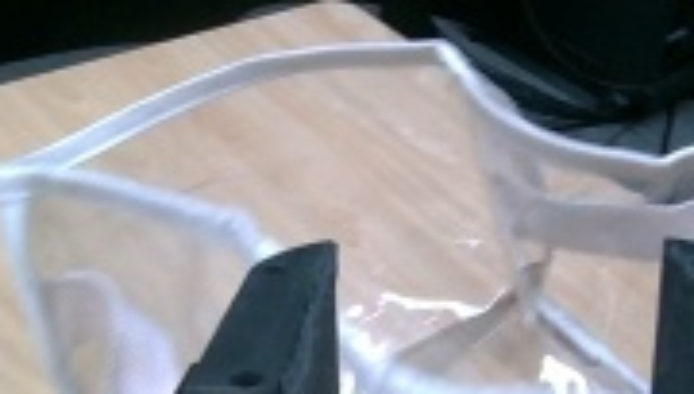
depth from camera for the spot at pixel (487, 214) 502mm
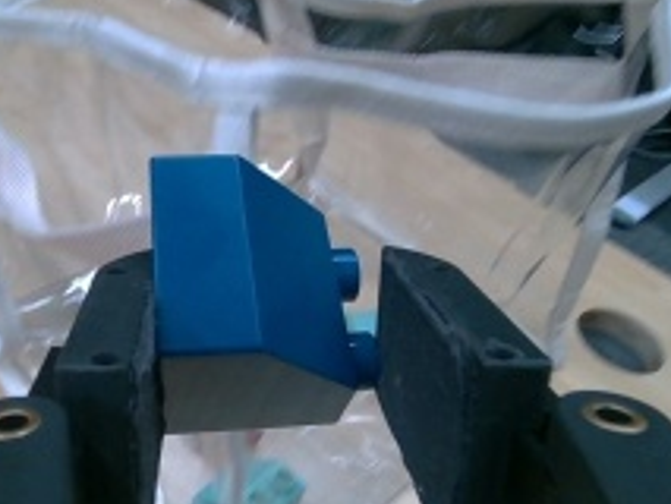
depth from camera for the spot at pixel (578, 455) 67mm
